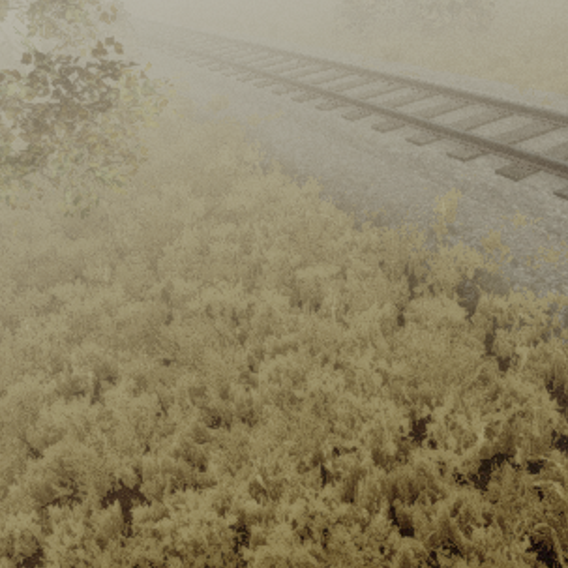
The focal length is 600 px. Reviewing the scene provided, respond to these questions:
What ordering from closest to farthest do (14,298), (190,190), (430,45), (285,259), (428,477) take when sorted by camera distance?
(428,477) → (285,259) → (14,298) → (190,190) → (430,45)

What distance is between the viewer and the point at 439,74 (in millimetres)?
14027

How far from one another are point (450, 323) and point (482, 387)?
2.89 ft

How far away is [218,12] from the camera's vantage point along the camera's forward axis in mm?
30521

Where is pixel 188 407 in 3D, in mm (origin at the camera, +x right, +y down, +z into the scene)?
(-957, 1237, 6113)

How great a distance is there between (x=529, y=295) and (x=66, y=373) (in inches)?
197

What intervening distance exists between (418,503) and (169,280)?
4.55 meters

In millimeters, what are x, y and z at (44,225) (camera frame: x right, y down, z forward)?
(-3938, -974, 9951)

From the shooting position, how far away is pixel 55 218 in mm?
10171

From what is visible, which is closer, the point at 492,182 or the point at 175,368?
the point at 175,368

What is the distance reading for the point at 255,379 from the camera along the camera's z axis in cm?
615

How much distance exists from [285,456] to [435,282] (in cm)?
323

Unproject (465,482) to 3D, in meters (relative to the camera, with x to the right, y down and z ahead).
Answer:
(1.52, 1.64, 4.99)

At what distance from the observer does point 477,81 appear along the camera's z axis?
13.1m

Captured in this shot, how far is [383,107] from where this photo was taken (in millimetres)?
11033

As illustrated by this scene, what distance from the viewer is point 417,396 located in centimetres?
570

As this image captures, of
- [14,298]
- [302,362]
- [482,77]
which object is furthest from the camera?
[482,77]

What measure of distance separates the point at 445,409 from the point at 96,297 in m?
4.45

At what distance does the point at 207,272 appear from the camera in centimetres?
749

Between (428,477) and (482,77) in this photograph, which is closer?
(428,477)

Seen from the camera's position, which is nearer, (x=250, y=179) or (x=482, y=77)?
(x=250, y=179)

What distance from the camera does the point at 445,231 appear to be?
752cm

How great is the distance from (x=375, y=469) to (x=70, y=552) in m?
2.33
